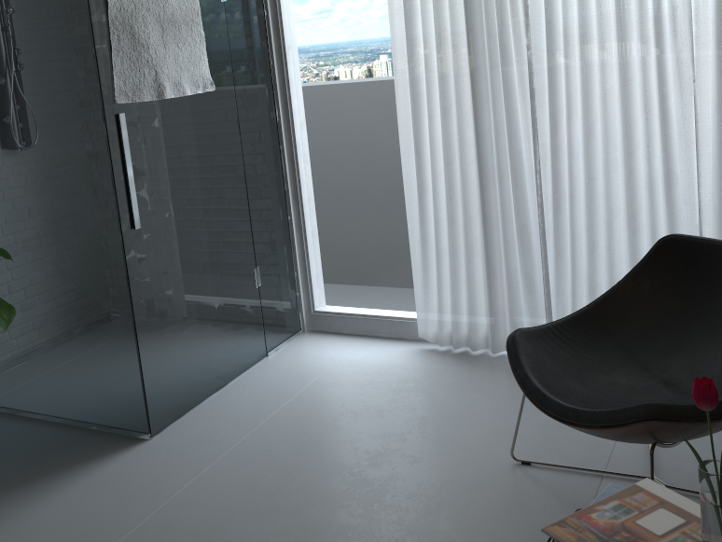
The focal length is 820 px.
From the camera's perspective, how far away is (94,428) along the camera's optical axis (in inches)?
135

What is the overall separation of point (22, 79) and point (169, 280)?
3.19 feet

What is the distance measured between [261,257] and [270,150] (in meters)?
0.52

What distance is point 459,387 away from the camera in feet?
11.4

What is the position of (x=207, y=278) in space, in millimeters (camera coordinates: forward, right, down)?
(3550, -660, 32)

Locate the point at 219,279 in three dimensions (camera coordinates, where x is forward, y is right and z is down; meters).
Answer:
(3.63, -0.62, 0.04)

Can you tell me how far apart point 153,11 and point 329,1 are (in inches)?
38.0

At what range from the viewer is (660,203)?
3.30 m

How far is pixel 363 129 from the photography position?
12.7 ft

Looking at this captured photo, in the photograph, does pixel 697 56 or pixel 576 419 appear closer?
pixel 576 419

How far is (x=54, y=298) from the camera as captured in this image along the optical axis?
131 inches

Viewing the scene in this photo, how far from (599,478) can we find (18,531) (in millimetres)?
1874

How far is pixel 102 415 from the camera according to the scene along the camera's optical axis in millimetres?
3383

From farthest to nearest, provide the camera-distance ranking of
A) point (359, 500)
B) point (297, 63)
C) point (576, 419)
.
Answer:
point (297, 63)
point (359, 500)
point (576, 419)

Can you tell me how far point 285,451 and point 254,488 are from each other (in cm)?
26

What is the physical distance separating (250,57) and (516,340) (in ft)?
6.18

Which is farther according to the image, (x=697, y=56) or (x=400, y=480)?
(x=697, y=56)

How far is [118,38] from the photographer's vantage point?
9.71ft

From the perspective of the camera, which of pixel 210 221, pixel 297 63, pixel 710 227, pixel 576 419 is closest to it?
pixel 576 419

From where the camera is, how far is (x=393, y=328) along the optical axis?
4.07 m

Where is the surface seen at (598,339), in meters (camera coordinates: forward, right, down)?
(2.84, 0.79, 0.22)

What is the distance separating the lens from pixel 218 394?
364 cm

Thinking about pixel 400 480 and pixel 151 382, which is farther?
pixel 151 382
